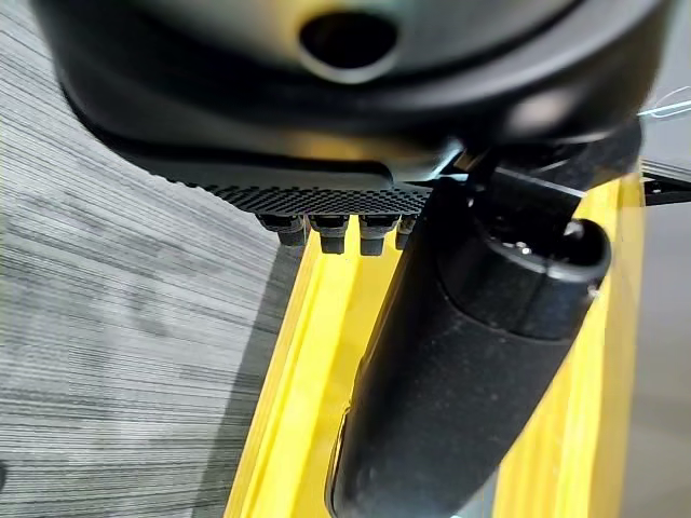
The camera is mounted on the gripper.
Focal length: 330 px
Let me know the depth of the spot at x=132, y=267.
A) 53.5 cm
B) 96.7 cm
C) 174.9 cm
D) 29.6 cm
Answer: A) 53.5 cm
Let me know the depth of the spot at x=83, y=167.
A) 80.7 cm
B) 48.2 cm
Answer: B) 48.2 cm
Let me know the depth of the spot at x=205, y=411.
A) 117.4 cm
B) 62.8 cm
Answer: B) 62.8 cm
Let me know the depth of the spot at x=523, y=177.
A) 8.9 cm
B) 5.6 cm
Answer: B) 5.6 cm
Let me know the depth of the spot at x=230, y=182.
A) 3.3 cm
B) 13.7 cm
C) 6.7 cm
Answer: C) 6.7 cm
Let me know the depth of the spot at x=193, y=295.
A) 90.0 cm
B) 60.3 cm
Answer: B) 60.3 cm
